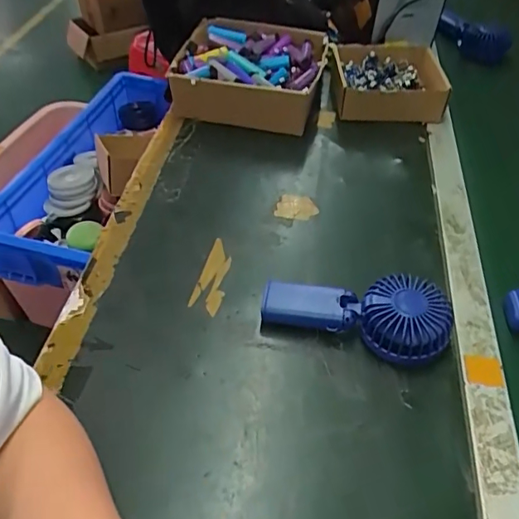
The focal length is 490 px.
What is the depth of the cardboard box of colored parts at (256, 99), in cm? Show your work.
Edge pixels: (170, 65), (316, 88)
True size ≈ 23.8 cm
Apparent size = √((316 − 170)² + (88 − 65)²) = 148 px
Depth = focal length × true size / apparent size = 490 × 23.8 / 148 = 78.8 cm
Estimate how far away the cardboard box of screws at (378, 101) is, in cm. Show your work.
Edge pixels: (331, 81), (450, 85)
True size ≈ 19.5 cm
Apparent size = √((450 − 331)² + (85 − 81)²) = 119 px
Depth = focal length × true size / apparent size = 490 × 19.5 / 119 = 80.3 cm
